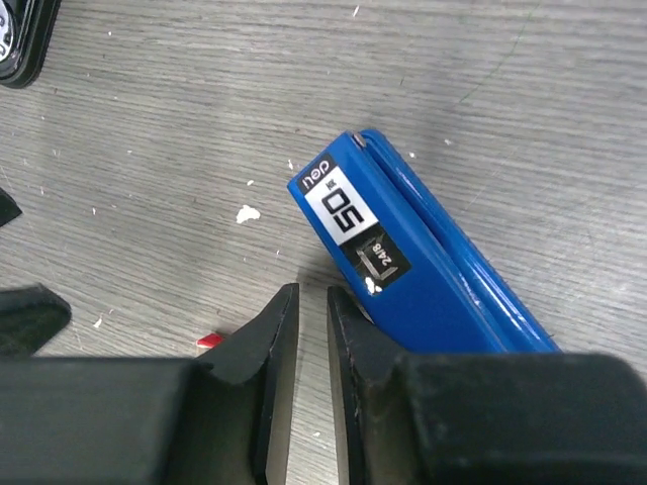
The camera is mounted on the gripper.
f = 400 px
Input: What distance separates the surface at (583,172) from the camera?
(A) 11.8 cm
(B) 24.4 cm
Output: A
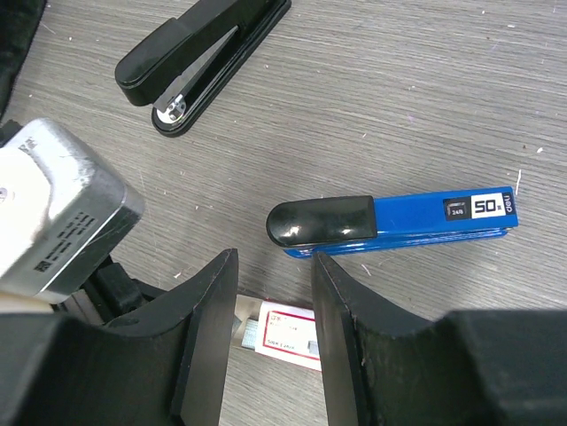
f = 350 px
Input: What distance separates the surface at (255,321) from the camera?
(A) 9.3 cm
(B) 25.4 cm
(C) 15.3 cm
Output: B
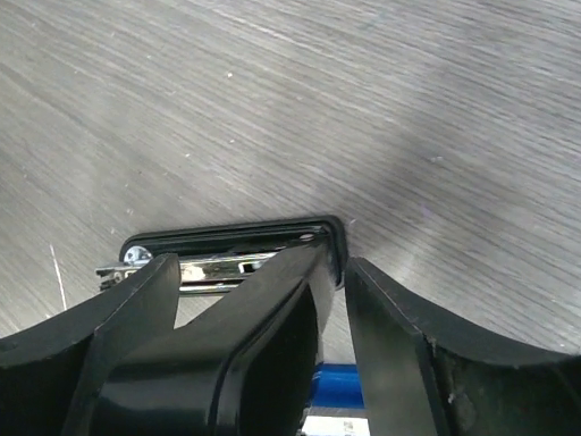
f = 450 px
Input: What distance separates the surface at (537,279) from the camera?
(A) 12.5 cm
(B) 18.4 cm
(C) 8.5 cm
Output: B
